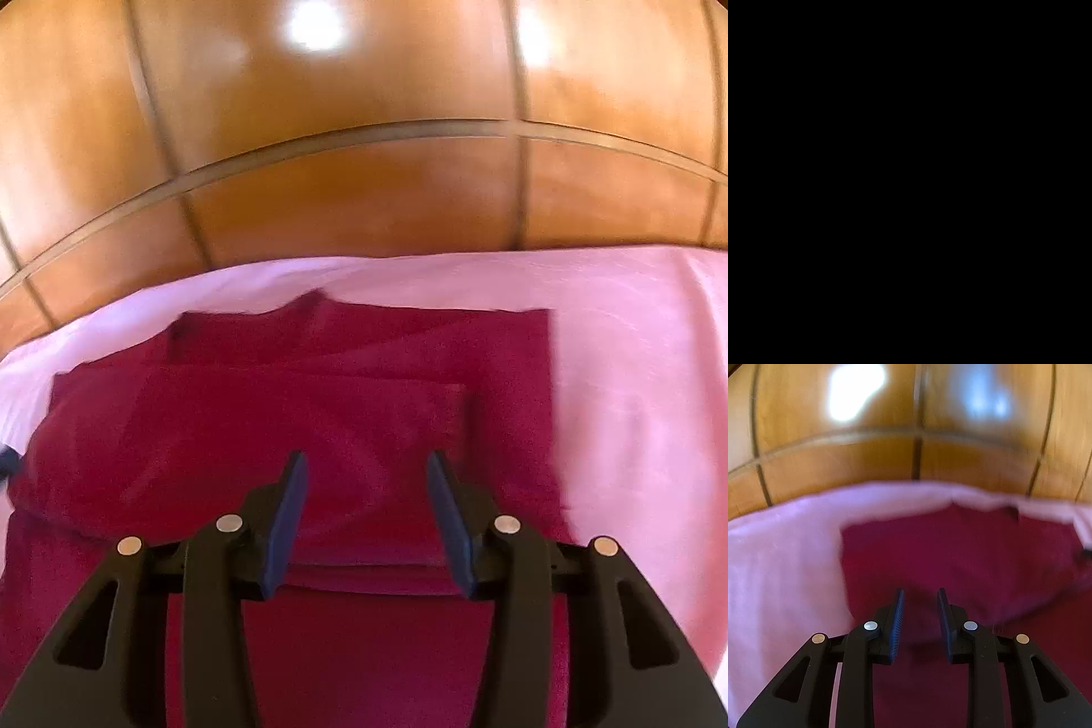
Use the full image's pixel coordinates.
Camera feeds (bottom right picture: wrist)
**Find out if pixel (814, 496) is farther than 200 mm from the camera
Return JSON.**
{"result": true}

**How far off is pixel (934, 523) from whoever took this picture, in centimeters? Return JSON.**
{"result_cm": 23.2}

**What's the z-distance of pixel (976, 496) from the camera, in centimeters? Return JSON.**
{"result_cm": 37.5}

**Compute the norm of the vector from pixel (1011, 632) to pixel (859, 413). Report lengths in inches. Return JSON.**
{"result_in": 17.2}

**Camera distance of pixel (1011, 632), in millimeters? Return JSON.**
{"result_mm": 134}

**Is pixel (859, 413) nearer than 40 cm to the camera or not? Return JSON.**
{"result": true}

